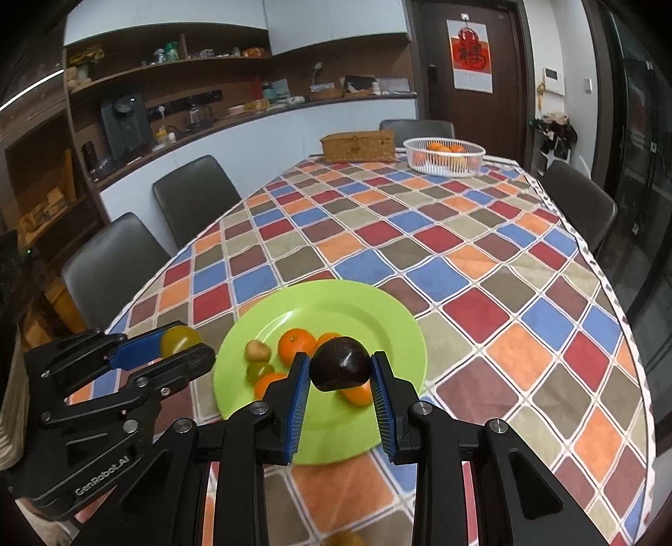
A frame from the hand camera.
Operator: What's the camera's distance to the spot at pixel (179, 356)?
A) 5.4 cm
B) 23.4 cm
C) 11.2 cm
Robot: C
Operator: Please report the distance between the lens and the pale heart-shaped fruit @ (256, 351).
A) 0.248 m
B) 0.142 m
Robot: A
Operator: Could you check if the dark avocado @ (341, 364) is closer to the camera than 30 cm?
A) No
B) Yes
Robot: B
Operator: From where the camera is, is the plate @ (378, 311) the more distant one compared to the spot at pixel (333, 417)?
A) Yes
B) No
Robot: A
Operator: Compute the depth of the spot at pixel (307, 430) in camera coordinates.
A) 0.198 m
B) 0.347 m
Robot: A
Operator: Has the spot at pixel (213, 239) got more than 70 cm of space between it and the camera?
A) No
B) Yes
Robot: A
